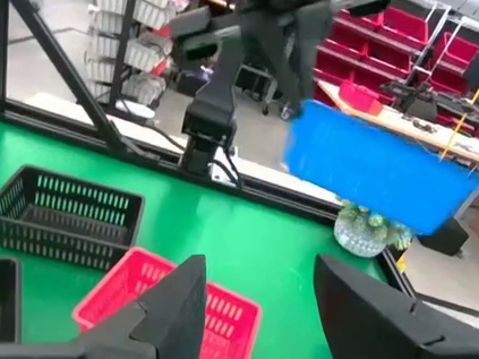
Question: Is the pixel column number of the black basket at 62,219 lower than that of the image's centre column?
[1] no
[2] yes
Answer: [2] yes

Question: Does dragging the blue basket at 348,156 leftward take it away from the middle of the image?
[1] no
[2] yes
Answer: [1] no

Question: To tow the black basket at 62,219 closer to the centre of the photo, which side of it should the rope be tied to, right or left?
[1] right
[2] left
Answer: [1] right

